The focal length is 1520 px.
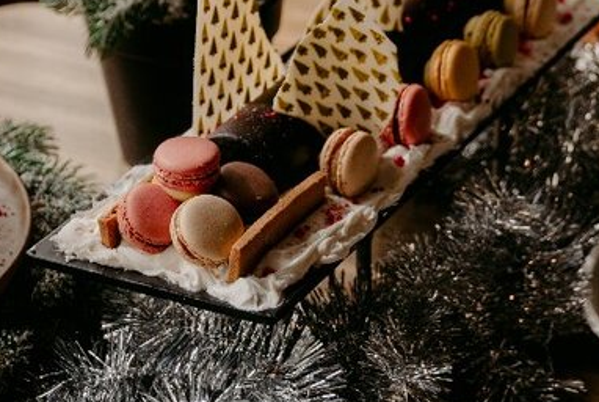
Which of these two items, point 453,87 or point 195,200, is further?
point 453,87

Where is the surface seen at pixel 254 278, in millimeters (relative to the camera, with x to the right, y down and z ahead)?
(-40, 70, 1375)

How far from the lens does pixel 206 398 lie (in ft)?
4.72

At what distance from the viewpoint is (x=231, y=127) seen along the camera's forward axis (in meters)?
1.55

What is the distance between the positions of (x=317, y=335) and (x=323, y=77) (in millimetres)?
266

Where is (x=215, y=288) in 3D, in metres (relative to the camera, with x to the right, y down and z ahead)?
(-0.08, 0.08, 1.38)

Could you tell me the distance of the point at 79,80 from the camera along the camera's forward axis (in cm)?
214

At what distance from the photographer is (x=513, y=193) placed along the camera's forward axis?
1.76 m

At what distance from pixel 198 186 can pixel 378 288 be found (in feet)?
0.85

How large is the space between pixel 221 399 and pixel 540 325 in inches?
14.7

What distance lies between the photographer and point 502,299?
161cm

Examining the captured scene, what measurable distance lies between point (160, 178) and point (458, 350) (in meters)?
0.36

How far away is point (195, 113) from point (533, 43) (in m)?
0.49

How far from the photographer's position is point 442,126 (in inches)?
65.3

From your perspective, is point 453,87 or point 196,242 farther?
point 453,87

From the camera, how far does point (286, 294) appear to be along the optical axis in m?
1.38

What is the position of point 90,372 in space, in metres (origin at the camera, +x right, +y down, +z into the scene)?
(-0.20, 0.17, 1.47)

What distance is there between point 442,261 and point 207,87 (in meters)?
0.31

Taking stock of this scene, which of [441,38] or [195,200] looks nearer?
[195,200]

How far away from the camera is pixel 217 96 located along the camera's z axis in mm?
1612

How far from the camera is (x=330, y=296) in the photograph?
5.13 feet
